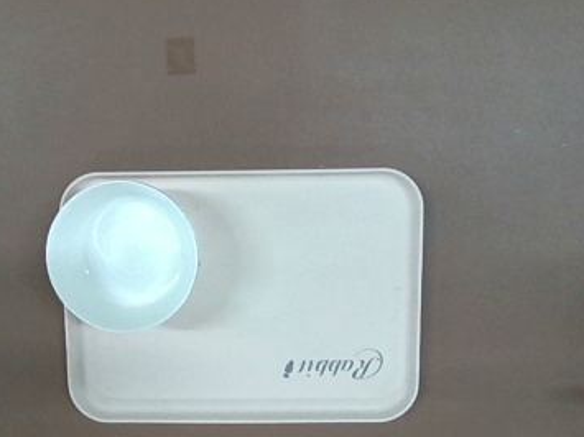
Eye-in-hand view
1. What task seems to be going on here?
Possibly moving tableware
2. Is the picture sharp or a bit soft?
The picture is a bit soft, with little fine detail.
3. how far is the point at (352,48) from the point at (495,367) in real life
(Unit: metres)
0.300
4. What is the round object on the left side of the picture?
It is a pale, light-coloured bowl.
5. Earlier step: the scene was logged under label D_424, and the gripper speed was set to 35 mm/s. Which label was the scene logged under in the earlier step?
The scene was logged under label D_424.
